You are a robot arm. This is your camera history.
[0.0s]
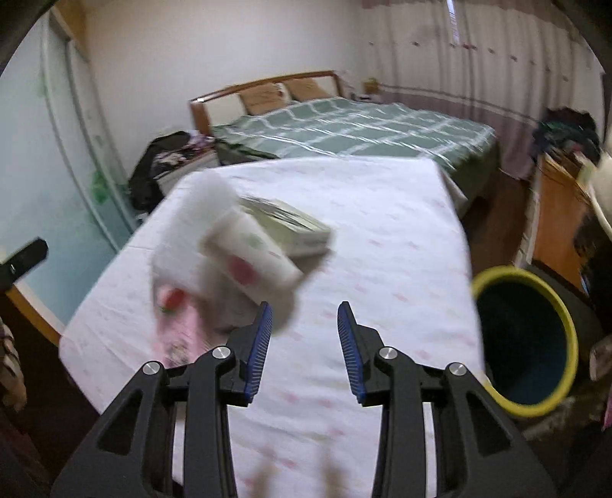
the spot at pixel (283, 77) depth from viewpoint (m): 2.16
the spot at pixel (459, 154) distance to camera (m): 0.90
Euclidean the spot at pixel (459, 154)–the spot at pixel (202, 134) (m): 2.19
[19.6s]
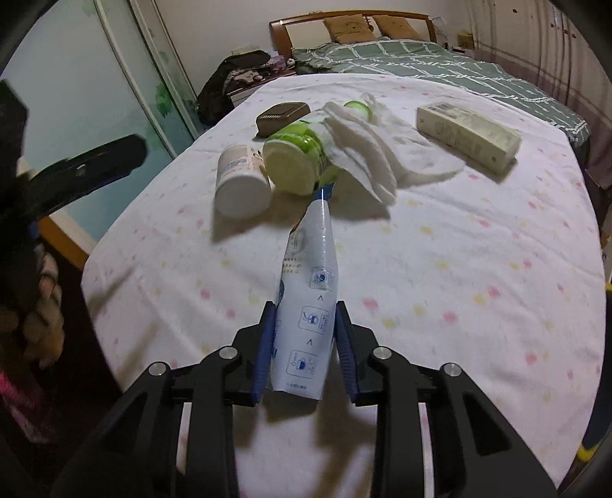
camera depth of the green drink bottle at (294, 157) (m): 0.16
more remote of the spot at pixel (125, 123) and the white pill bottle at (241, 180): spot at pixel (125, 123)
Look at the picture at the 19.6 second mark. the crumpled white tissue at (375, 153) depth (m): 0.16
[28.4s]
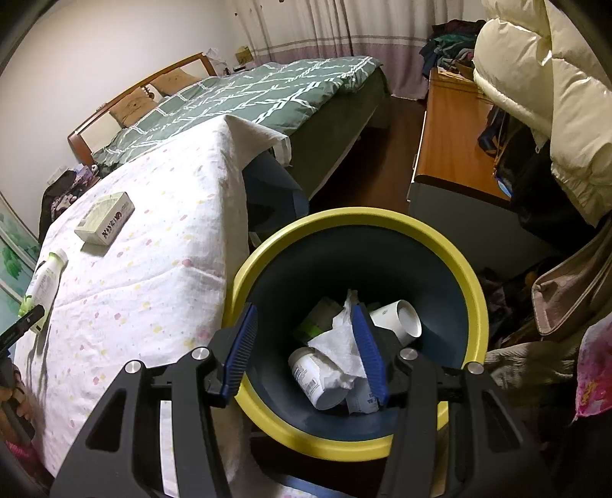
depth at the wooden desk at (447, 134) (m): 0.54
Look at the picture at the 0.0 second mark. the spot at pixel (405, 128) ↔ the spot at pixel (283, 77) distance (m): 1.72
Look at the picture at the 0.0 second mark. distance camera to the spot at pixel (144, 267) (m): 0.33
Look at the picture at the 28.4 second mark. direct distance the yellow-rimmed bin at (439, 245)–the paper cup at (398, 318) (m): 0.10
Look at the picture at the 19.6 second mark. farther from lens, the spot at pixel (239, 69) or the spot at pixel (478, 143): spot at pixel (239, 69)
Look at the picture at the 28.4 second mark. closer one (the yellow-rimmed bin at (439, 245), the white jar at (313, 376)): yellow-rimmed bin
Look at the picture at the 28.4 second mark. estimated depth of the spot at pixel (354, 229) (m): 0.25
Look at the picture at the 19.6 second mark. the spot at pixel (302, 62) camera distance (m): 1.49
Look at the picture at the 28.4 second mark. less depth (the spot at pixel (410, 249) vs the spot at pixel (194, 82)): spot at pixel (410, 249)
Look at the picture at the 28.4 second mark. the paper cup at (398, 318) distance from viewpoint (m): 0.25
